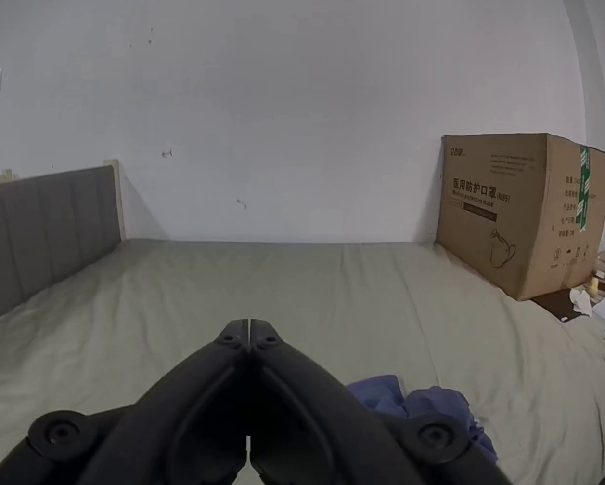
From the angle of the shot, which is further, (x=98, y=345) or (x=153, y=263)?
(x=153, y=263)

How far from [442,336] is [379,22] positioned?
47.84 inches

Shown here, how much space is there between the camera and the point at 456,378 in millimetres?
449

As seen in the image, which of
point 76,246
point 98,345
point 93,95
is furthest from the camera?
point 93,95

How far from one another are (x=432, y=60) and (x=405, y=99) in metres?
0.257

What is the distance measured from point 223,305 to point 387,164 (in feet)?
2.935

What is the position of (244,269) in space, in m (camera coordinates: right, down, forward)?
(-0.191, 0.092, 0.904)

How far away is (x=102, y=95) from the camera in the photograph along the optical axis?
35.73 inches

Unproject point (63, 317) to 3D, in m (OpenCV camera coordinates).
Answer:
(-0.579, 0.217, 0.491)

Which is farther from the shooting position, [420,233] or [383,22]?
[420,233]

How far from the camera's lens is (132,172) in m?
1.050

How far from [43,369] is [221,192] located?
941mm

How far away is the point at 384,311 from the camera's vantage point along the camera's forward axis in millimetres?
689

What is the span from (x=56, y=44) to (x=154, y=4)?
636 millimetres

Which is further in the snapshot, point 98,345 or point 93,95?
point 93,95

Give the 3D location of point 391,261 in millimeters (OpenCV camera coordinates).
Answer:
(338, 75, 1014)

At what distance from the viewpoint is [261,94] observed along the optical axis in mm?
1001

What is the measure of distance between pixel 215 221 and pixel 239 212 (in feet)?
0.386

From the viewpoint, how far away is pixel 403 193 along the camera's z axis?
1.195 meters

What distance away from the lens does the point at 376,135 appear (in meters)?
1.100

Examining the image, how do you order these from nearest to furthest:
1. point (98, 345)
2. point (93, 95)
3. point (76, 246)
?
point (98, 345), point (76, 246), point (93, 95)

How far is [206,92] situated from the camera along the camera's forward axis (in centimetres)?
97.4

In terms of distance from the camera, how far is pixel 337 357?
0.528 metres
